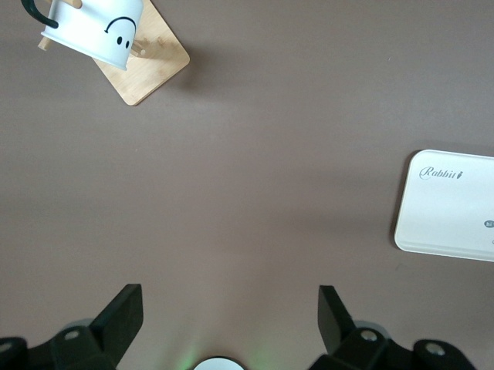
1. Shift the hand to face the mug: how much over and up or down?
left by 15.4cm, then up by 22.3cm
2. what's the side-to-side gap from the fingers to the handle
left by 21.1cm
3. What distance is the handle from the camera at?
approx. 30.9cm
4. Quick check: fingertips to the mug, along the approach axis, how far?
approx. 18.3cm
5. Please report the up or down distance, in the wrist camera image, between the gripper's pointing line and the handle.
up by 22.9cm
